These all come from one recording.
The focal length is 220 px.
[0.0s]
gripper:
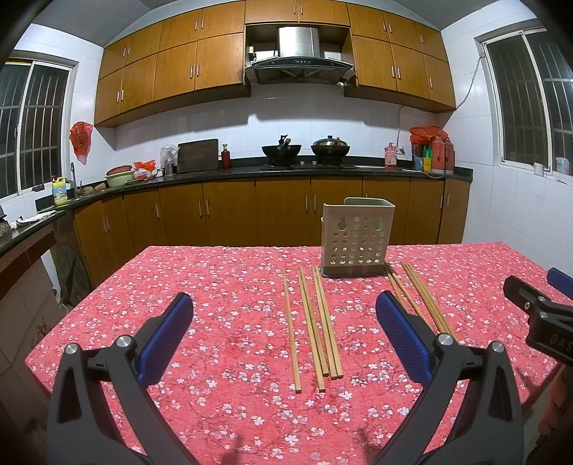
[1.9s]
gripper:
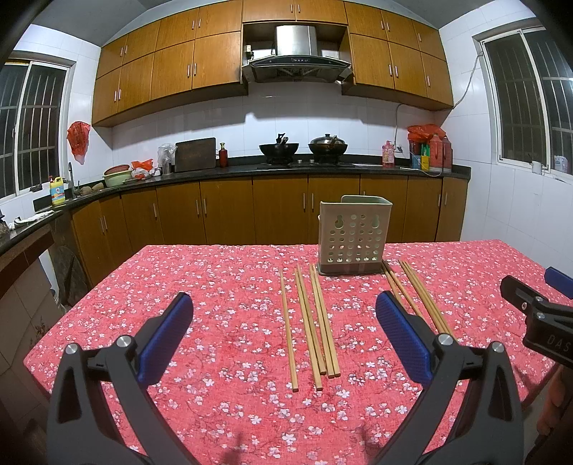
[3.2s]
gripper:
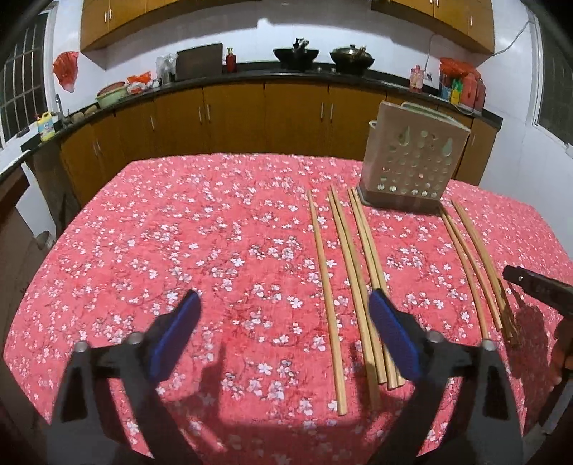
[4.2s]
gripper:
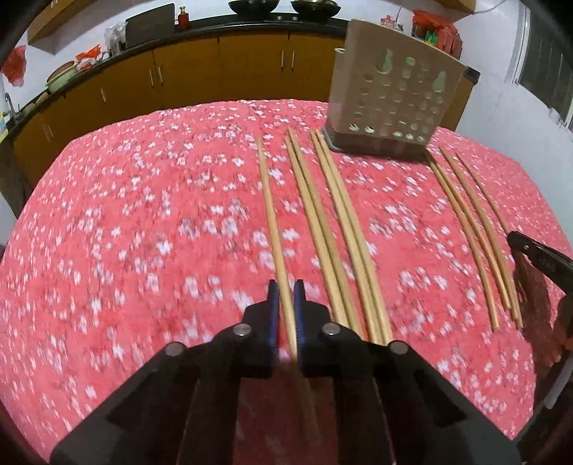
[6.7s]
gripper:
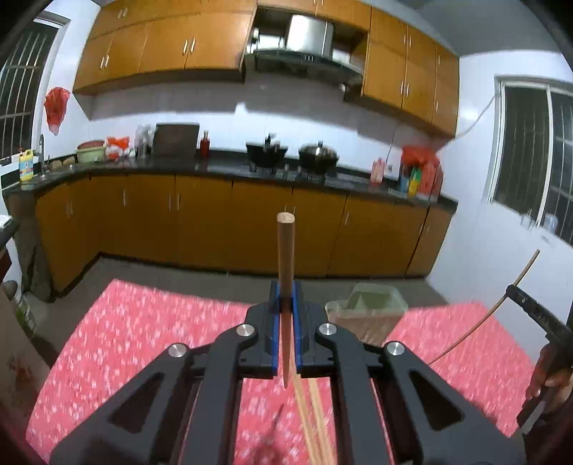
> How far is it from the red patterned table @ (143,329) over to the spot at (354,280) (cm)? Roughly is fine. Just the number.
172
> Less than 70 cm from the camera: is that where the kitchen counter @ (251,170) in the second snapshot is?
no
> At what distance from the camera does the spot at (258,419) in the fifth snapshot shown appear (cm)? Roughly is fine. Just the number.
24
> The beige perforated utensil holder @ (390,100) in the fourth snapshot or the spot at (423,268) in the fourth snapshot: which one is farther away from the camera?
beige perforated utensil holder @ (390,100) in the fourth snapshot
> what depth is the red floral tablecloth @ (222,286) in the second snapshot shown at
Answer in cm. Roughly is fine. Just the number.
39
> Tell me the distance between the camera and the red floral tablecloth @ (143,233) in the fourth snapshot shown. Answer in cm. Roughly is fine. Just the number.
15
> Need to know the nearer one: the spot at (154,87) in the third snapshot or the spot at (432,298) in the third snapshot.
spot at (432,298) in the third snapshot
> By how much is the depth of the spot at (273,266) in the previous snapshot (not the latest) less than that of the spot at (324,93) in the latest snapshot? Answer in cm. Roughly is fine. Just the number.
152
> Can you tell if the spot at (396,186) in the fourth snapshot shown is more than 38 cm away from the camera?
no
